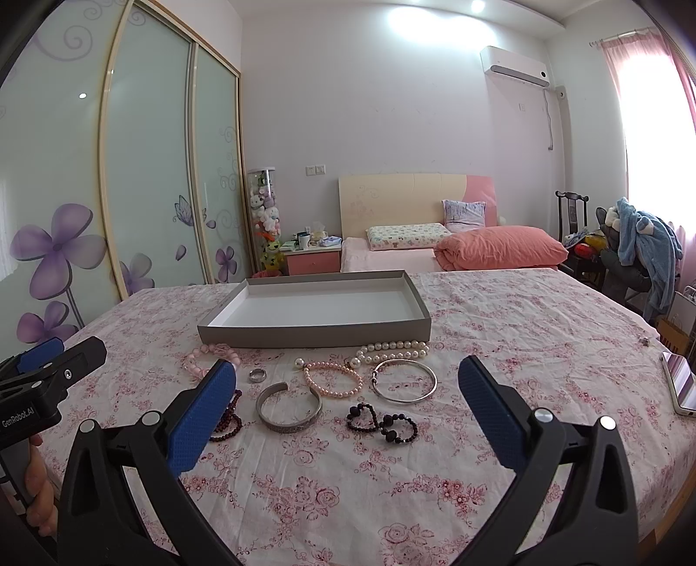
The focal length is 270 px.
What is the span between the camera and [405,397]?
0.25 meters

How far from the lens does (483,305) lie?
1.376ft

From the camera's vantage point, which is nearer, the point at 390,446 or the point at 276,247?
the point at 390,446

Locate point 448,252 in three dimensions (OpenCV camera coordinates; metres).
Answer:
(0.608, -0.180, 1.527)

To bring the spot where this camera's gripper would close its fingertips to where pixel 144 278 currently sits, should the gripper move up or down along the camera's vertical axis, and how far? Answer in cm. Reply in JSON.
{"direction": "up", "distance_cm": 5.6}

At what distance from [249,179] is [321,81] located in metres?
1.15

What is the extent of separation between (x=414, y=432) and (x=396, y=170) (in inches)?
93.71

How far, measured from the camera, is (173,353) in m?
0.33

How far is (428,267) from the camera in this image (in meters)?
1.57

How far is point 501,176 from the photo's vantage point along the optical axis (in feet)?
7.31

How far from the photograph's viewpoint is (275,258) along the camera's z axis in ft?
7.50

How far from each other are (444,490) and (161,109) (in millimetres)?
1833

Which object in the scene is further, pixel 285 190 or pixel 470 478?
pixel 285 190

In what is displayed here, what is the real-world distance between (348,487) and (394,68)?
2.81 metres

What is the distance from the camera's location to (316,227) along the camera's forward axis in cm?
228.4

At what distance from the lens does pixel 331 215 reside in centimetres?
240.3

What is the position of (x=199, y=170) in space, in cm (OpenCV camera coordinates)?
(-100.6, -76.2, 151.0)

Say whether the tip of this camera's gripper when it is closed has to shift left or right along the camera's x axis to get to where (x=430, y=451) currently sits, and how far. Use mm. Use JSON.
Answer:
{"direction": "right", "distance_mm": 67}

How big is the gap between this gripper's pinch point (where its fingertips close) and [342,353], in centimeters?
20.8

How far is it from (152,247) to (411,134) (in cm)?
222.1

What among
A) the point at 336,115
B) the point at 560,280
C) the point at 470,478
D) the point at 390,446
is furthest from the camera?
the point at 336,115

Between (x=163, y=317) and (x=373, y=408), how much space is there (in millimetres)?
461

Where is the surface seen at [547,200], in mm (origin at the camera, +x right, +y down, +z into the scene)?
(2233, -913, 2281)

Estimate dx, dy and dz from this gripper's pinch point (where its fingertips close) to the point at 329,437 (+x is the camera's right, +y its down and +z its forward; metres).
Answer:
(-0.016, 0.099, 0.079)

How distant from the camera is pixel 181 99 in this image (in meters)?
1.17

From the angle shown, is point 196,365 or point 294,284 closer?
point 196,365

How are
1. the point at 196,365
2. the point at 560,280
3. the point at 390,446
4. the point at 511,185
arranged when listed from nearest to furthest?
1. the point at 390,446
2. the point at 196,365
3. the point at 560,280
4. the point at 511,185
